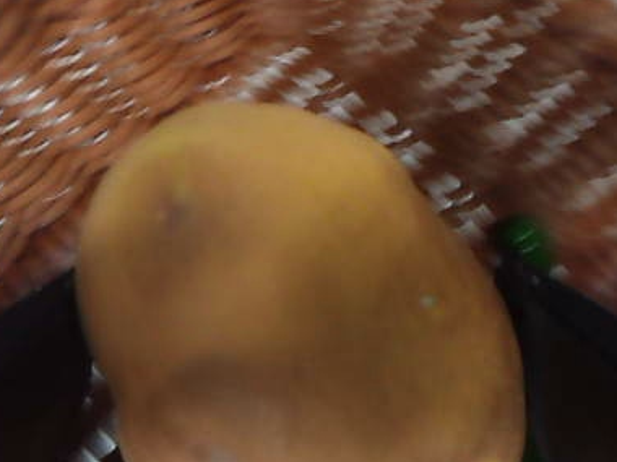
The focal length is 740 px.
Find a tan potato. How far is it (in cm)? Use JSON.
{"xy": [306, 347], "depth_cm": 9.5}
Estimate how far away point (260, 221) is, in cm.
9.9
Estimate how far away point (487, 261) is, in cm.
26.5
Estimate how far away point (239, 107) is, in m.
0.116
